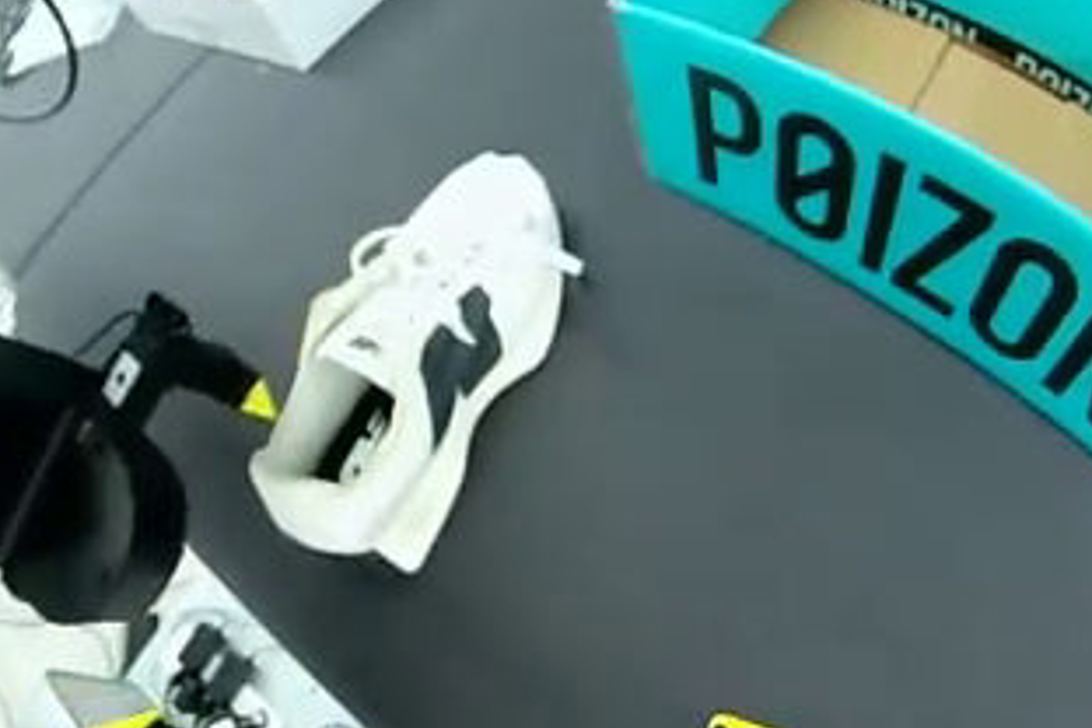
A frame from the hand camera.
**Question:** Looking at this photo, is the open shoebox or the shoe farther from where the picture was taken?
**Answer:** The shoe.

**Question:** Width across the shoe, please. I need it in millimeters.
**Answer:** 124 mm.

